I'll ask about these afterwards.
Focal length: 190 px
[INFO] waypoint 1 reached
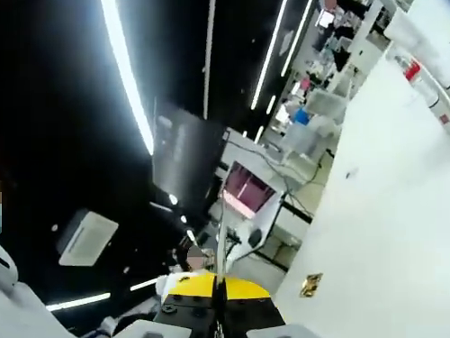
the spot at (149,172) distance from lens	309.6 centimetres.
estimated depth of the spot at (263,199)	81.8 centimetres.
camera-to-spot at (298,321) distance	28.1 centimetres.
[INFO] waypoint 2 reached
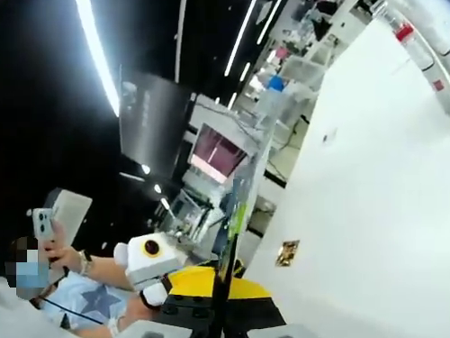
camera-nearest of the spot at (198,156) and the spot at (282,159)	The spot at (198,156).
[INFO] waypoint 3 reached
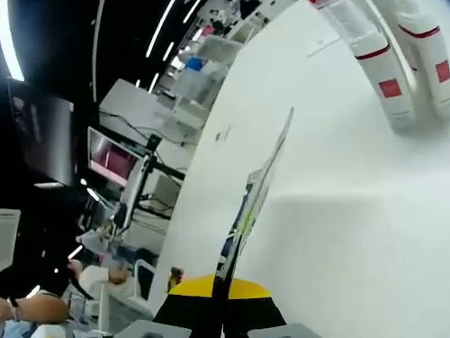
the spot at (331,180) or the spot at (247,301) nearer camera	The spot at (247,301).
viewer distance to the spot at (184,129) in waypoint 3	417.1 centimetres.
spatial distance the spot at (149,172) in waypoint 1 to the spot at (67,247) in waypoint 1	185.4 centimetres.
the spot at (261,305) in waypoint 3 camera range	6.9 centimetres.
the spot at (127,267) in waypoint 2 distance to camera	20.7 centimetres.
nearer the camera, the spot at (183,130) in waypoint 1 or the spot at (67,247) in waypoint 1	The spot at (183,130) in waypoint 1.
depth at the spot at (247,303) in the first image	7.0 centimetres.
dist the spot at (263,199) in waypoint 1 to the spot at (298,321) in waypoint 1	56.8 centimetres.
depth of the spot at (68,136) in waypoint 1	146.3 centimetres.
